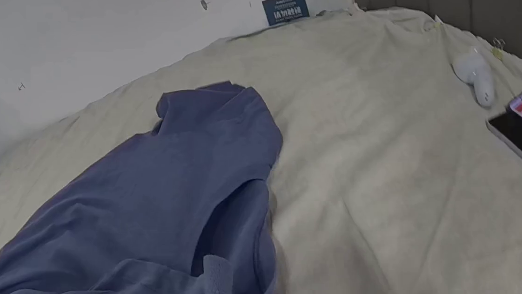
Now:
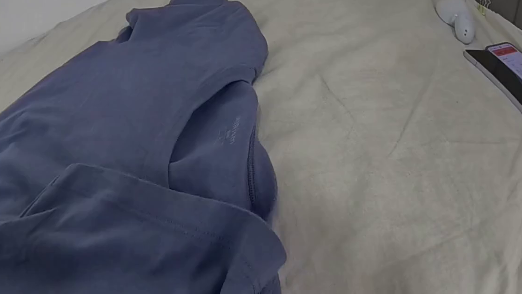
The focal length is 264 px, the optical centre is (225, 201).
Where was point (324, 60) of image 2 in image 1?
[347, 176]
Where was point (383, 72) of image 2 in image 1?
[406, 182]
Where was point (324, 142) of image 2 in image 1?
[346, 287]
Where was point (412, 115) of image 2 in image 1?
[434, 236]
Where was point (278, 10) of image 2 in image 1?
[297, 106]
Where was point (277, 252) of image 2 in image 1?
out of view
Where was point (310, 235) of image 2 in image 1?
out of view
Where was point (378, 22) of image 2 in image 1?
[398, 106]
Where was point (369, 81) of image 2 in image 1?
[392, 199]
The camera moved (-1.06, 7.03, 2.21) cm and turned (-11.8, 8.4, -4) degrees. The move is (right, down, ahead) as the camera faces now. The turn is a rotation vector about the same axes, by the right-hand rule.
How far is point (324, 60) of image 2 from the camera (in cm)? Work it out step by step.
In image 1: (347, 176)
Lens distortion: too large to triangulate
Depth ≈ 22.4 cm
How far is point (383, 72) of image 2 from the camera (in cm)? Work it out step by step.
In image 1: (406, 182)
Lens distortion: too large to triangulate
Depth ≈ 20.3 cm
